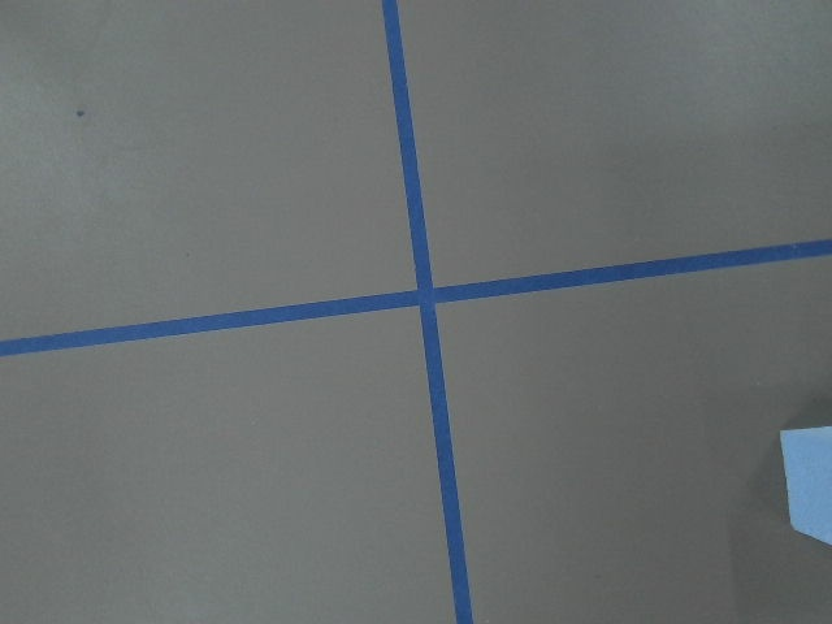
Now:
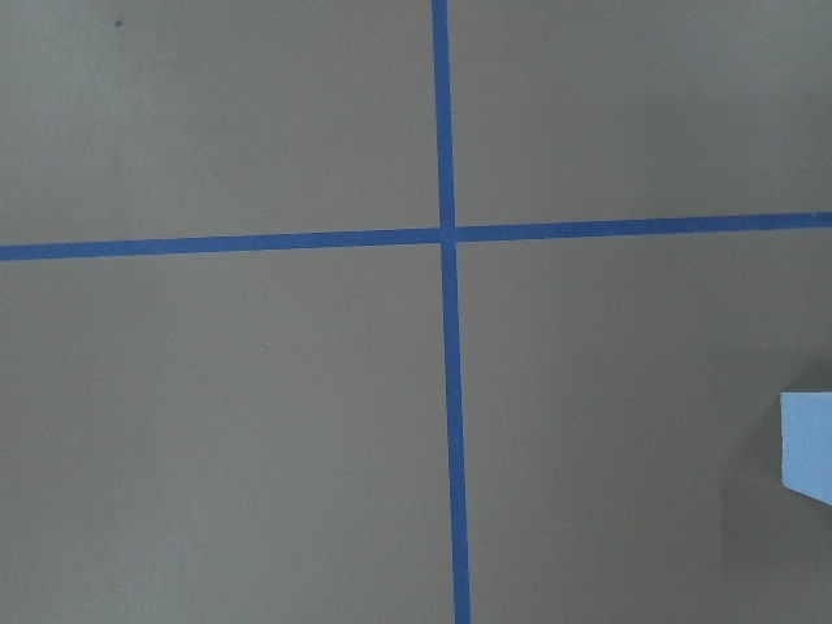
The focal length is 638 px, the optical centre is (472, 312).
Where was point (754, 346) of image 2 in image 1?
[747, 385]
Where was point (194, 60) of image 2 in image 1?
[158, 143]
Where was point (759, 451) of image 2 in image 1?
[763, 493]
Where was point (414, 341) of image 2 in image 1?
[399, 408]
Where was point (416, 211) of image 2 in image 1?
[392, 275]
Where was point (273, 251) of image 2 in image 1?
[250, 328]
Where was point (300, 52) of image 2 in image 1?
[264, 126]
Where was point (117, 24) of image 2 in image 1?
[79, 114]
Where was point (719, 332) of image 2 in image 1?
[710, 373]
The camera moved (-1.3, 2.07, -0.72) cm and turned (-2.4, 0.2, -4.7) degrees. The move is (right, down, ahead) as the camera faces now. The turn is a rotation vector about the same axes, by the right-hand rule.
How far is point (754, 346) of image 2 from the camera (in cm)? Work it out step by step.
Match in image 1: (747, 385)
Lens distortion: small
With the camera's turn undone = (747, 385) rotated by (2.4, -0.2, 4.7) degrees = (737, 380)
Disparity in y = 380 - 346 = 34 px
Pixels from centre = 380 - 312 = 68 px
Depth = (focal length * move down - pixels from centre * move ahead) / disparity = (638 * 2.07 - 68 * (-0.72)) / 34 = (1320.66 - (-48.96)) / 34 = 1369.62 / 34 = 40.3 cm
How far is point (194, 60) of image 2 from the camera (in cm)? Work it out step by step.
Match in image 1: (158, 143)
Lens distortion: small
With the camera's turn undone = (158, 143) rotated by (2.4, -0.2, 4.7) degrees = (167, 88)
Disparity in y = 88 - 60 = 28 px
Pixels from centre = 88 - 312 = -224 px
Depth = (focal length * move down - pixels from centre * move ahead) / disparity = (638 * 2.07 - (-224) * (-0.72)) / 28 = (1320.66 - 161.28) / 28 = 1159.38 / 28 = 41.4 cm
